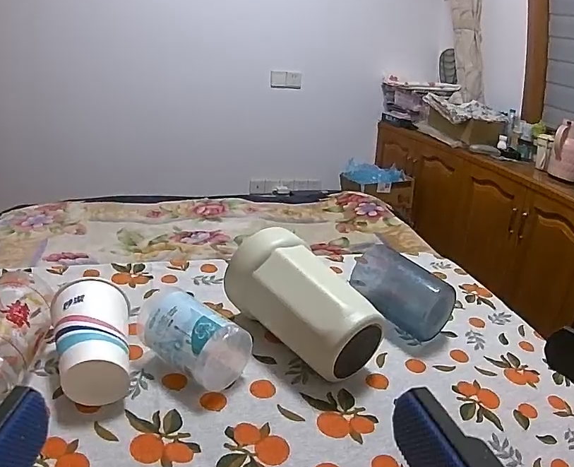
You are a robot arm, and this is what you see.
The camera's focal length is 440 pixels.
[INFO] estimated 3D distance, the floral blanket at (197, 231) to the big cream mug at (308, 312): 0.99 meters.
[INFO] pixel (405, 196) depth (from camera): 2.12 meters.
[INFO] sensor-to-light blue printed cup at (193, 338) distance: 0.30 meters.
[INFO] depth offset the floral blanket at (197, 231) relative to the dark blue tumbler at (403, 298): 0.88 meters.
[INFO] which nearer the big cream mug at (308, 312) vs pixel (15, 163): The big cream mug at (308, 312).
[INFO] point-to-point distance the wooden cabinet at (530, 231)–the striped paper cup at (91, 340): 1.60 meters.
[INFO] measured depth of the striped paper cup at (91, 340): 0.27 meters.
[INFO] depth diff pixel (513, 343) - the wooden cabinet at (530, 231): -1.04 meters.
